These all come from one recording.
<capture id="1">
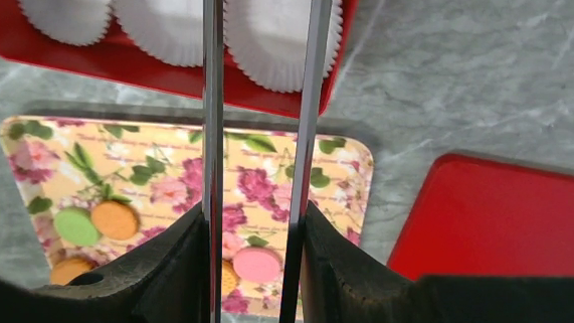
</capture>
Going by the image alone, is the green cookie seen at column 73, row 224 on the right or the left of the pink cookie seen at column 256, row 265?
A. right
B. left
B
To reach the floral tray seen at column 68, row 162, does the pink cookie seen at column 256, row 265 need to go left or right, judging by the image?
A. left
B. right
A
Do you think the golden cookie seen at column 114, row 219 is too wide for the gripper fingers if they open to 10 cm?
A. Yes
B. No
B
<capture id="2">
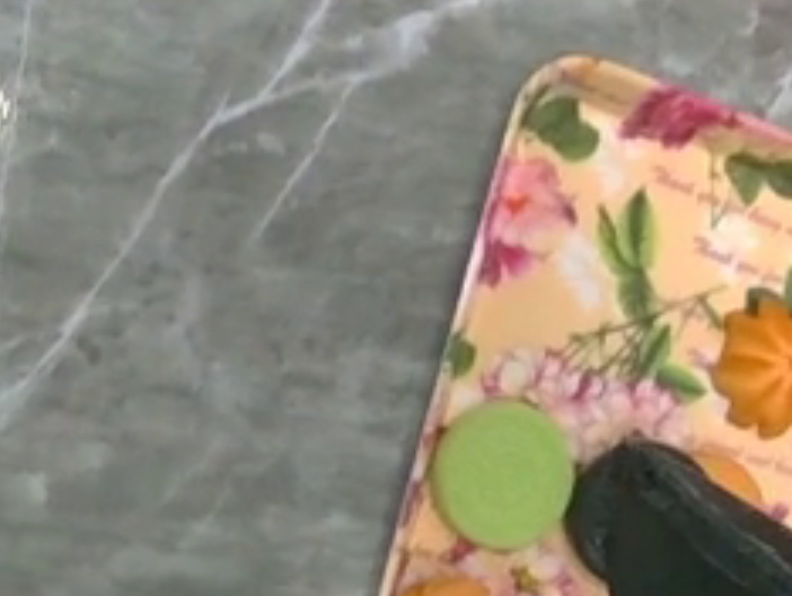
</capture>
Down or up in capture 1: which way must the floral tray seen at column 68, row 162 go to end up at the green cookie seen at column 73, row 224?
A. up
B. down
B
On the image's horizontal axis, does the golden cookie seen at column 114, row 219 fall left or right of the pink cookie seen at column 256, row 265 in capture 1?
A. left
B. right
A
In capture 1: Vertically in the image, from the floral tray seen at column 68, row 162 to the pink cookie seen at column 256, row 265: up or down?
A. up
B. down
B
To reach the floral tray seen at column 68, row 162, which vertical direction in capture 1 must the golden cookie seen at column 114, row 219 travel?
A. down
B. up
B
